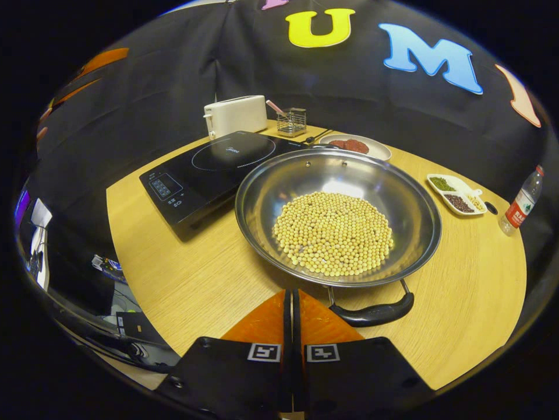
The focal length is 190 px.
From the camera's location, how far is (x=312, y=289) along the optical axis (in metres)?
0.197

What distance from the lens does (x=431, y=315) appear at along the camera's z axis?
137 millimetres

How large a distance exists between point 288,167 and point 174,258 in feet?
0.777

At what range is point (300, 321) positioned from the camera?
0.307 feet

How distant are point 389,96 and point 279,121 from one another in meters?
0.397

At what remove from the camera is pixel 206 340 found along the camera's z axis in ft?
0.208

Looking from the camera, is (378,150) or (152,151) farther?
(152,151)

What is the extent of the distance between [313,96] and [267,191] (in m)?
0.612

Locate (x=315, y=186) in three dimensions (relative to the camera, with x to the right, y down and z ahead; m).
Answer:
(0.061, -0.046, 0.313)

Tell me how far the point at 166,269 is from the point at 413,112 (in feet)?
2.551

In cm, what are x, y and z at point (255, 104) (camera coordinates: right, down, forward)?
(-8.6, -39.4, 52.7)

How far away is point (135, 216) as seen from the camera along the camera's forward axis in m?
0.307

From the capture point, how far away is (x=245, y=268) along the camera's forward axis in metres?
0.224

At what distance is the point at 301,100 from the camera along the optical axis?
0.662m

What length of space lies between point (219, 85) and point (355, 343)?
119.5cm

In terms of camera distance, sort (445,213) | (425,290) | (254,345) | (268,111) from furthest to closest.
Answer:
(268,111), (445,213), (425,290), (254,345)

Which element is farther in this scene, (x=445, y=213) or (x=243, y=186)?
(x=445, y=213)

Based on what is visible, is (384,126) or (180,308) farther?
(384,126)

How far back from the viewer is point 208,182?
11.32 inches

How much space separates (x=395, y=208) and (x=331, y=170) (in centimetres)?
13.1

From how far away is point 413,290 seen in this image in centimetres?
17.4

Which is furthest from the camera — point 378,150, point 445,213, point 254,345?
point 378,150

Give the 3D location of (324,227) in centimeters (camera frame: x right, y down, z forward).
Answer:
(6.3, 2.7, 25.7)
